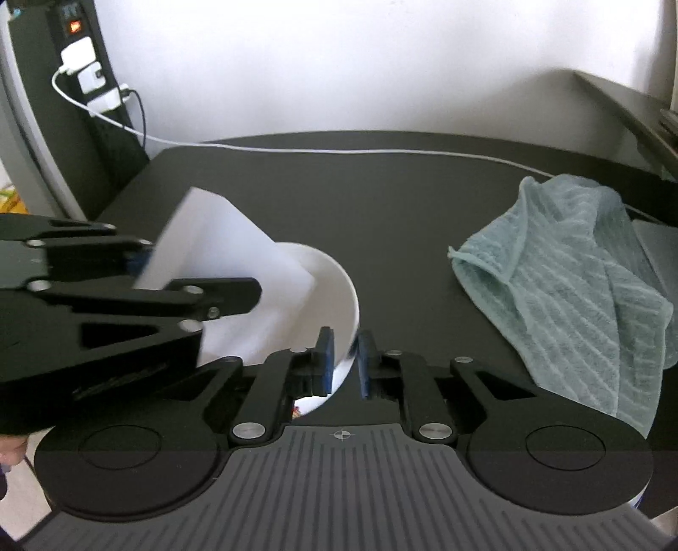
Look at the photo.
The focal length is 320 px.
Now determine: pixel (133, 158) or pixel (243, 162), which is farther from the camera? pixel (133, 158)
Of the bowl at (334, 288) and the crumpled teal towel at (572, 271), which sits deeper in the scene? the crumpled teal towel
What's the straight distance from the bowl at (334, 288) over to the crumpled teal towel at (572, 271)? 197mm
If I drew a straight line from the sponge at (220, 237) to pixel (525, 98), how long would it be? 418mm
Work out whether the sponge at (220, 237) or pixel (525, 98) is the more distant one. pixel (525, 98)
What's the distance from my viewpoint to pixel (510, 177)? 319mm
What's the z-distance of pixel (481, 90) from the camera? 339mm
